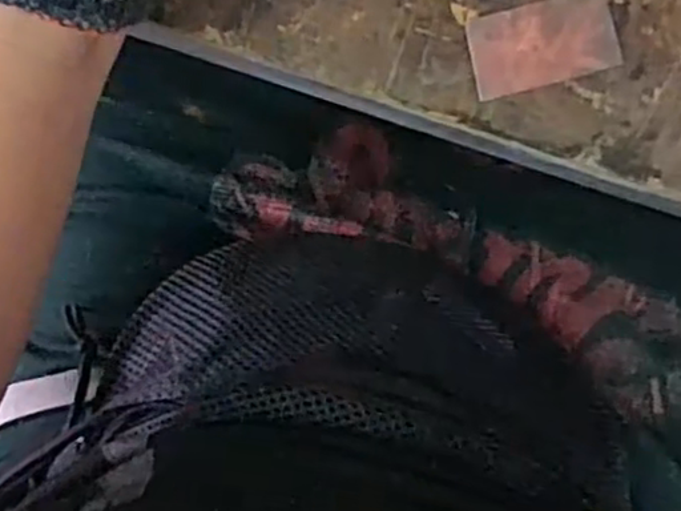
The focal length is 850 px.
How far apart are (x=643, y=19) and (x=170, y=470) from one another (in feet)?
0.743

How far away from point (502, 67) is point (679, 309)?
274 millimetres

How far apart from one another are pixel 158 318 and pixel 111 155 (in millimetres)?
97

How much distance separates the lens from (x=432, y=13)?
271 millimetres

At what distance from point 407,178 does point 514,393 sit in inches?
5.79

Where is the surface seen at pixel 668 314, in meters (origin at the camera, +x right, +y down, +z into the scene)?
(0.179, 0.032, 0.491)

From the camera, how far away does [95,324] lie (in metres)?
0.406

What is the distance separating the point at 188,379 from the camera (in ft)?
1.165

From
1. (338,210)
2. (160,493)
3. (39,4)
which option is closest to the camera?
(39,4)

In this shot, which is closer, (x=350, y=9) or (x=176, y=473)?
(x=350, y=9)

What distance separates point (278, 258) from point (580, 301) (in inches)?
6.95

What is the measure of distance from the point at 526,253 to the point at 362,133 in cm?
11.2

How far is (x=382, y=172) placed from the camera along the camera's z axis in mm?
478

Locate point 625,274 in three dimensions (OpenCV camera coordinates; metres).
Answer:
(0.158, 0.010, 0.496)

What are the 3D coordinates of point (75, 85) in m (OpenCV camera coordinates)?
(-0.076, -0.048, 0.237)

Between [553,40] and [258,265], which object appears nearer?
[553,40]

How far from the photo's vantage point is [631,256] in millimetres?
498

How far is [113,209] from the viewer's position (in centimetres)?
42.8

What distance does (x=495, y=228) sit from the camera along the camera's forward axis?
0.483m

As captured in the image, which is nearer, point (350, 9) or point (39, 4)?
point (39, 4)

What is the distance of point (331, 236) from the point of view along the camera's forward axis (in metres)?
0.431

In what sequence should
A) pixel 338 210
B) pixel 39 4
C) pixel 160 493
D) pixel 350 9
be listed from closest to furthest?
pixel 39 4, pixel 350 9, pixel 160 493, pixel 338 210

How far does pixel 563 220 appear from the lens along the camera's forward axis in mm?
496
